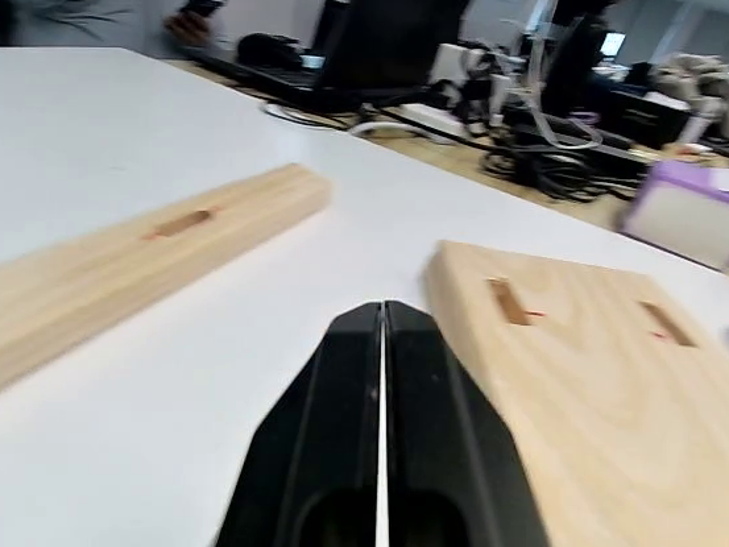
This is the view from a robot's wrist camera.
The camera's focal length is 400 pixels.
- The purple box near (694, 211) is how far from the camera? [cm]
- 35.5 cm
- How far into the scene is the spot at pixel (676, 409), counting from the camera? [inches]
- 5.7 in
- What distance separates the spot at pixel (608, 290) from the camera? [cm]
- 21.5 cm
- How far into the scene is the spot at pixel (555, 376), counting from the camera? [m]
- 0.147 m
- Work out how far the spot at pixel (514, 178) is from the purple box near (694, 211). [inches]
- 7.0 in
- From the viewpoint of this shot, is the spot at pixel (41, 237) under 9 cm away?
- Nope
